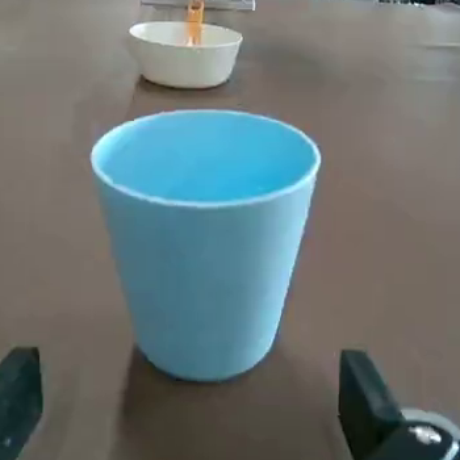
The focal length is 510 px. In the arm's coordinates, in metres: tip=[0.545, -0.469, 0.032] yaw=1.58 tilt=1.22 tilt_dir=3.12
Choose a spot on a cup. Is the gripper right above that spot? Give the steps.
Cup: at (207, 237)
Spot straight below the gripper: (190, 434)
Offset right in the image ≈ 0.002 m
Offset up in the image ≈ 0.009 m
Image right, in the arm's axes = (cos(yaw), sin(yaw)) = (cos(1.58), sin(1.58)) = (-0.009, 1.000)
Image up, in the arm's axes = (-sin(yaw), cos(yaw)) = (-1.000, -0.009)
Move = offset right × image right + offset up × image up = 0.002 × (-0.009, 1.000) + 0.009 × (-1.000, -0.009) = (-0.009, 0.002) m
Goal = tip + move = (0.545, -0.469) + (-0.009, 0.002) = (0.536, -0.467) m
Distance to move = √((-0.009)² + 0.002²) = 0.009 m
Lined up (within 0.02 m)? 0.009 < 0.02, so yes
